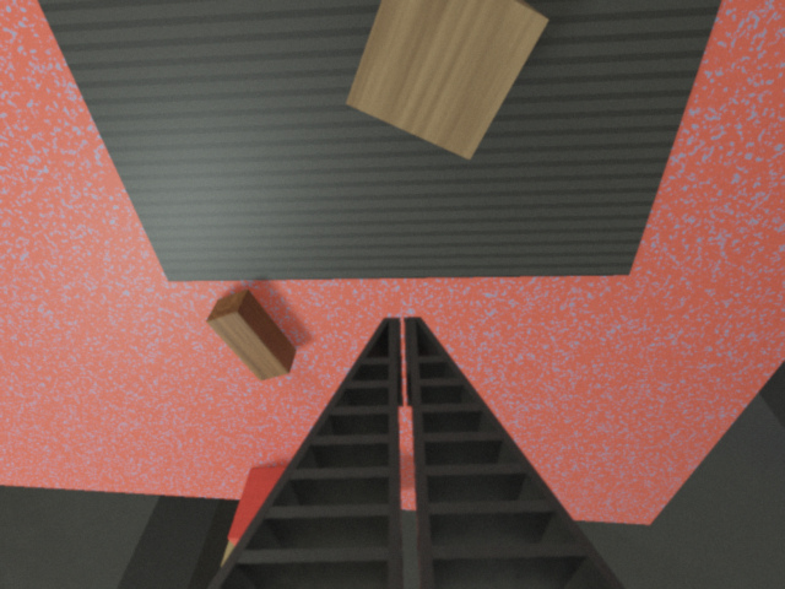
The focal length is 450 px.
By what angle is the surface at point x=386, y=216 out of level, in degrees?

0°

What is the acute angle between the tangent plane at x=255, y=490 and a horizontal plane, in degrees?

90°

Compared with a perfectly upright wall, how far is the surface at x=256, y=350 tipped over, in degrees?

90°

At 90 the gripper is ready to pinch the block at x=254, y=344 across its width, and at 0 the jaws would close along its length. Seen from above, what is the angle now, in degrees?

69°

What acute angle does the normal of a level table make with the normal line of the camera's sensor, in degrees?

39°

